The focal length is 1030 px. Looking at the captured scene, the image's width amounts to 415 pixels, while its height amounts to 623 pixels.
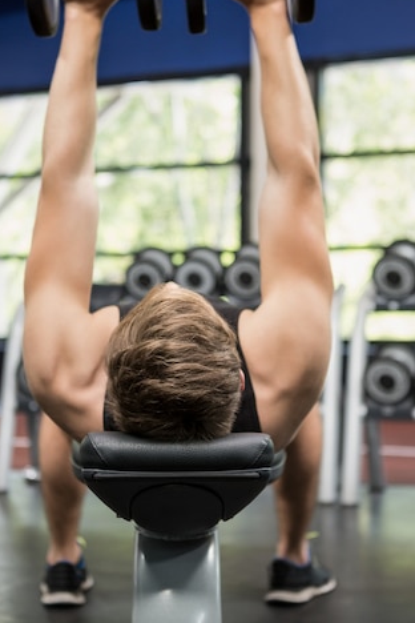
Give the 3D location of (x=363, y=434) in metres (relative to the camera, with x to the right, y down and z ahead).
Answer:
(0.81, 0.64, 5.41)

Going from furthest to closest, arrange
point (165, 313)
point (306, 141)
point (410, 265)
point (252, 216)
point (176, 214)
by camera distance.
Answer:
1. point (176, 214)
2. point (252, 216)
3. point (410, 265)
4. point (306, 141)
5. point (165, 313)

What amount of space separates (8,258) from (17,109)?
2179mm

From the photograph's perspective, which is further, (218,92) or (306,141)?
(218,92)

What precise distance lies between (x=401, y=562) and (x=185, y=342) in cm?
155

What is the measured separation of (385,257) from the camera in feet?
12.6

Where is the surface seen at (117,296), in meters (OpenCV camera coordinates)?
(-0.40, -0.07, 4.56)

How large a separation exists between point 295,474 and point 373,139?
809 cm

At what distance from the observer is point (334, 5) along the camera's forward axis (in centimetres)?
681

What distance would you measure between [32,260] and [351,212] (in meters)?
6.72

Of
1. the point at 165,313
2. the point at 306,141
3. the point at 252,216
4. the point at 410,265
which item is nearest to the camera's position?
the point at 165,313

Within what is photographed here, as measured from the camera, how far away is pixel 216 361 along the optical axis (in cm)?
128

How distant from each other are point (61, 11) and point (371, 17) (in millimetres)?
2598

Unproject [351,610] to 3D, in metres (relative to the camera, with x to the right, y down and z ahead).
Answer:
(0.30, 0.61, 2.15)

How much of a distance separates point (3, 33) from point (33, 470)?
4.74 m

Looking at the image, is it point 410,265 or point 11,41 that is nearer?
point 410,265

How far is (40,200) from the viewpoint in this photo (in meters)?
1.49

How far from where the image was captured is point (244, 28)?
7064 mm

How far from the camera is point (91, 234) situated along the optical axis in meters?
1.50

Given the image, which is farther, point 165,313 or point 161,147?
point 161,147

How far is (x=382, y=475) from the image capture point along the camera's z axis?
3742 millimetres

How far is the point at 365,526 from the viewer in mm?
3055

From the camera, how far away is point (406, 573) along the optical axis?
2490mm
